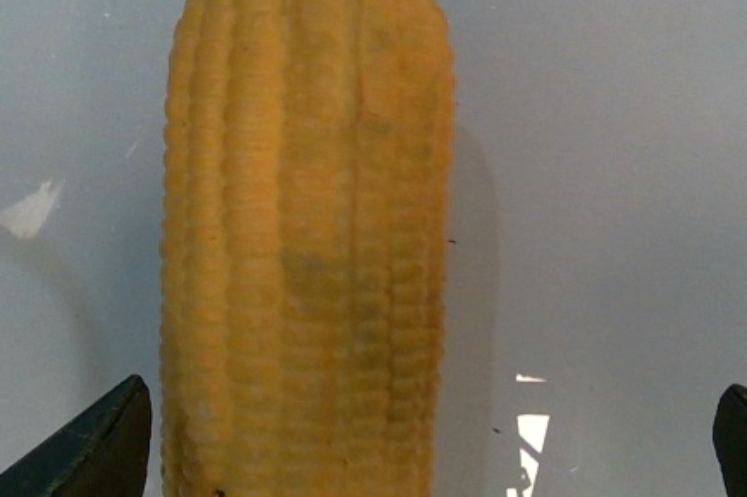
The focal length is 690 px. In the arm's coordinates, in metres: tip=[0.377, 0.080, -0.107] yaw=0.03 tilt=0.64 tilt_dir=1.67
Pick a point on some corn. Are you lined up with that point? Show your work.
Corn: pixel (307, 313)
Going straight down, the gripper lands at: (427, 400)
Gap right in the image: about -0.019 m
Gap up in the image: about 0.013 m
Image right, in the arm's axes = (cos(yaw), sin(yaw)) = (cos(0.03), sin(0.03)) = (1.000, 0.030)
Image up, in the arm's axes = (-sin(yaw), cos(yaw)) = (-0.030, 1.000)
Move = gap right * image right + gap up * image up = -0.019 * (1.000, 0.030) + 0.013 * (-0.030, 1.000) = (-0.019, 0.012) m
Target = tip + move = (0.377, 0.080) + (-0.019, 0.012) = (0.358, 0.092) m
Length of the move = sqrt((-0.019)^2 + 0.012^2) = 0.022 m
Lined up (within 0.02 m)? 0.022 >= 0.02, so no
